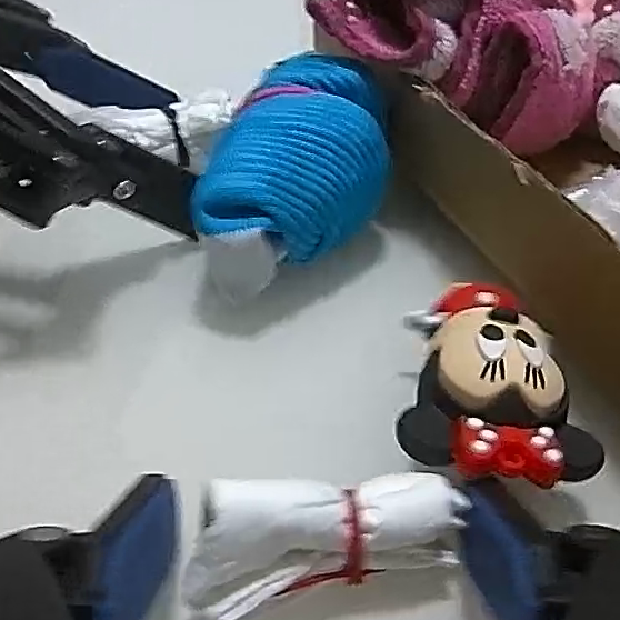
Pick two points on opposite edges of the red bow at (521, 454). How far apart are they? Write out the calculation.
Physical size ≈ 2.1 cm
Edge pixels: (454, 446), (563, 459)
Size in the image = √((563 − 454)² + (459 − 446)²) = 110 px
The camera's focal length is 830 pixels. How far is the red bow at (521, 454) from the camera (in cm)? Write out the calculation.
Depth = focal length × physical size ÷ size in the image = 830 × 2.1 ÷ 110 = 15.8 cm
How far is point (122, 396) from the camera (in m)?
0.199
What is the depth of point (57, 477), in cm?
17.8
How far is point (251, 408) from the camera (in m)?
0.196
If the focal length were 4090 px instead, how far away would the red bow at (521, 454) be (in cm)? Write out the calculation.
Depth = focal length × physical size ÷ size in the image = 4090 × 2.1 ÷ 110 = 78.1 cm
